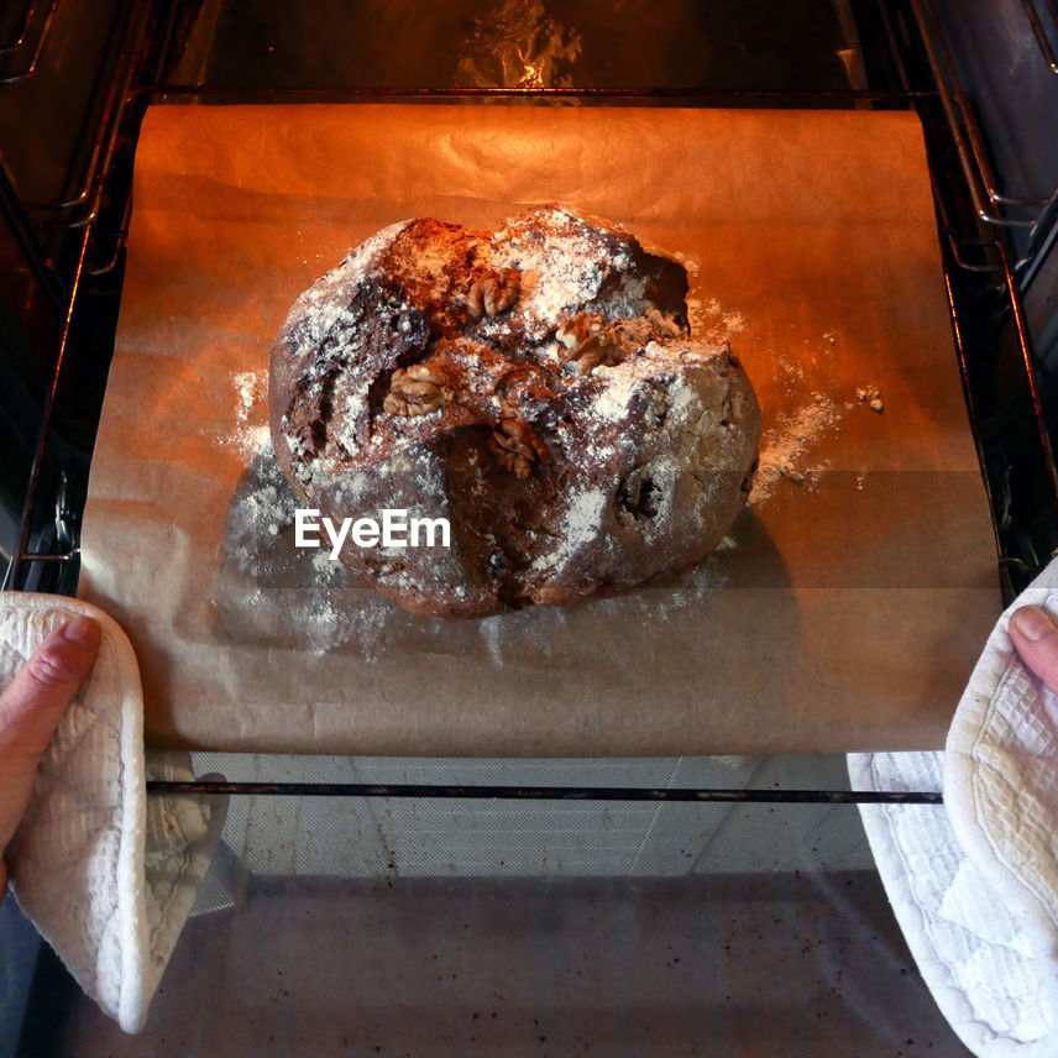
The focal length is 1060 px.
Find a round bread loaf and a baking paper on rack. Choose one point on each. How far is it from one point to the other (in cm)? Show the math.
Round bread loaf: at (512, 410), depth ≈ 41.0 cm
Baking paper on rack: at (588, 674), depth ≈ 45.1 cm
Gap in the image plane ≈ 11.3 cm
Depth gap = 45.1 − 41.0 = 4.1 cm
Distance = √(gap in the image plane² + depth gap²) = √(11.3² + 4.1²) = 12.0 cm
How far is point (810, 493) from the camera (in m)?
0.485
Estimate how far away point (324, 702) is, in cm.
44.4
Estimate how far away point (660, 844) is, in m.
0.545
